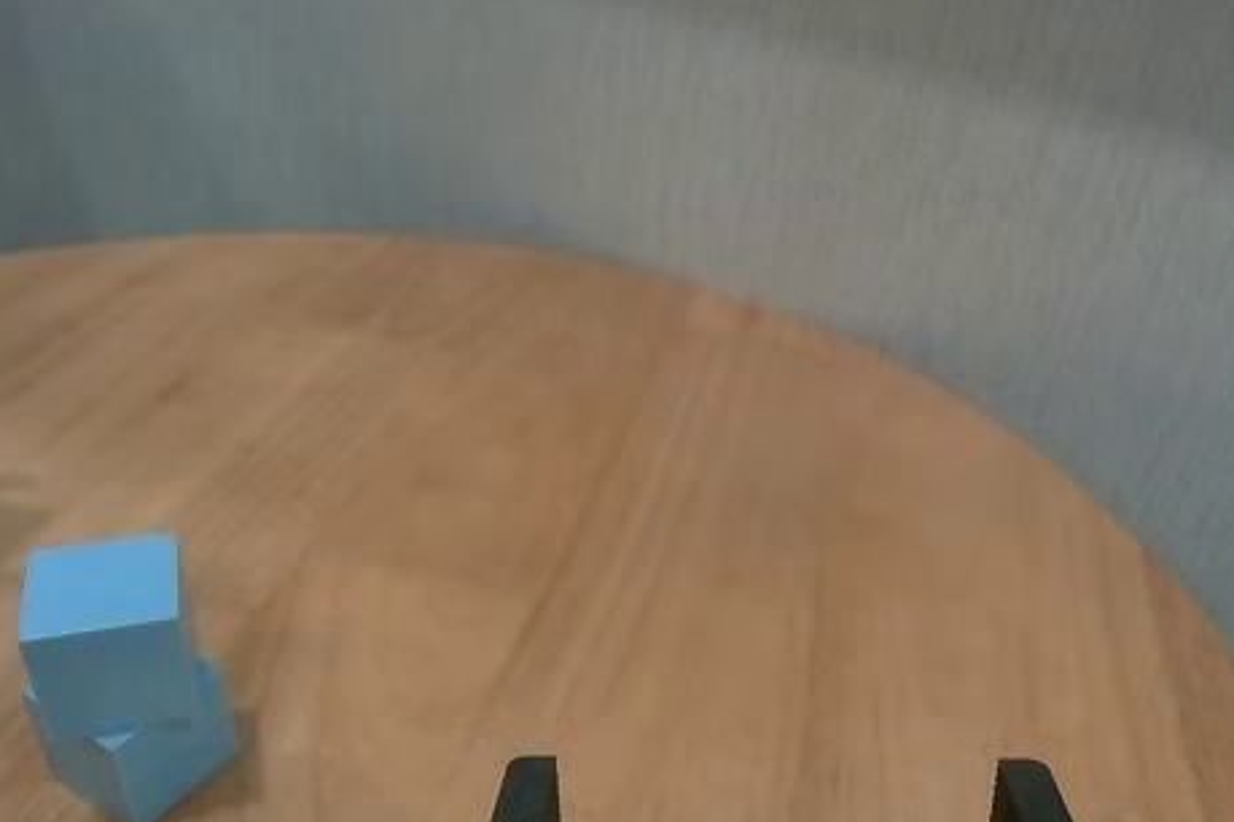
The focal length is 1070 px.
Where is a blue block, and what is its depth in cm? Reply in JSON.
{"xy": [106, 635], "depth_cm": 21.6}
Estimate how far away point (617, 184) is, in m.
0.51
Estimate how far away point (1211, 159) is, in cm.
39.3
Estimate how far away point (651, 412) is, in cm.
41.8
